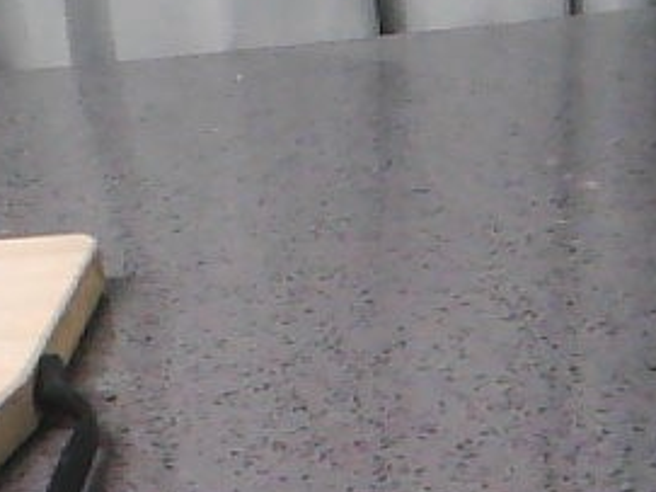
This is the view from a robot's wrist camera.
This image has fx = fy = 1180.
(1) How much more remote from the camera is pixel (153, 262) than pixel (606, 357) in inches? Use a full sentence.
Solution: The difference in camera distance, pixel (153, 262) minus pixel (606, 357), is 3.6 inches.
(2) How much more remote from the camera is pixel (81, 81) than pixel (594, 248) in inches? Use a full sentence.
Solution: The difference in camera distance, pixel (81, 81) minus pixel (594, 248), is 10.8 inches.
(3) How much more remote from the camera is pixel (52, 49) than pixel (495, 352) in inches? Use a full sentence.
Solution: The difference in camera distance, pixel (52, 49) minus pixel (495, 352), is 15.6 inches.
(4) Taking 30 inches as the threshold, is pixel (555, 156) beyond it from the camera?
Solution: No
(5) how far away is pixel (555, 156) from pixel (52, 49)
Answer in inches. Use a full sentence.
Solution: The actual distance between pixel (52, 49) and pixel (555, 156) is close to 14.6 inches.
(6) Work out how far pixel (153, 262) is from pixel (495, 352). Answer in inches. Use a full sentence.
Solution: Pixel (153, 262) and pixel (495, 352) are 5.5 inches apart.
